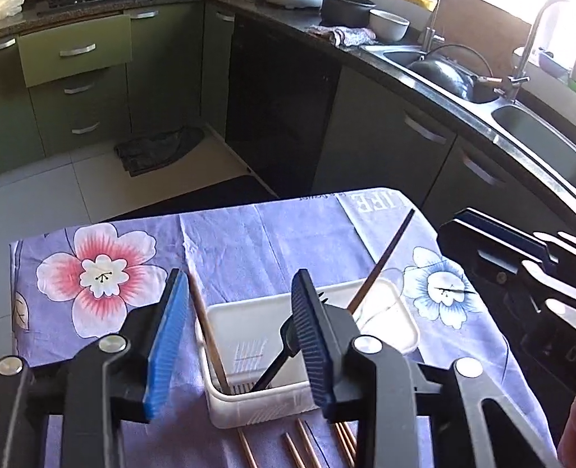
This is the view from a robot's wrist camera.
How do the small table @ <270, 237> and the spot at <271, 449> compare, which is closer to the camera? The spot at <271, 449>
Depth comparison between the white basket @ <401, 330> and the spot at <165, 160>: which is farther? The spot at <165, 160>
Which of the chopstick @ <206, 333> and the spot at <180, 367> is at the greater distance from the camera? The spot at <180, 367>
